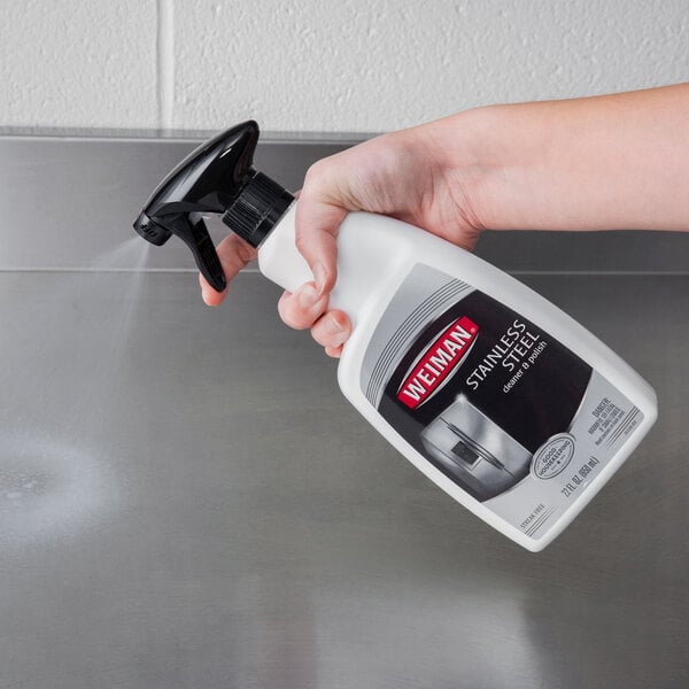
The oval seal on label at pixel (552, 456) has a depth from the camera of sixty-six centimetres.
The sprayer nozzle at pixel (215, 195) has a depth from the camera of sixty-four centimetres.
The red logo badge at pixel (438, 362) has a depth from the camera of sixty-five centimetres.
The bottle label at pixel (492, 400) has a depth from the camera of sixty-five centimetres.
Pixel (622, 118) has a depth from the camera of sixty-six centimetres.
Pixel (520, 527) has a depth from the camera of sixty-eight centimetres.
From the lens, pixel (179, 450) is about seventy-six centimetres away.
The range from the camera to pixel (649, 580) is seventy-four centimetres.
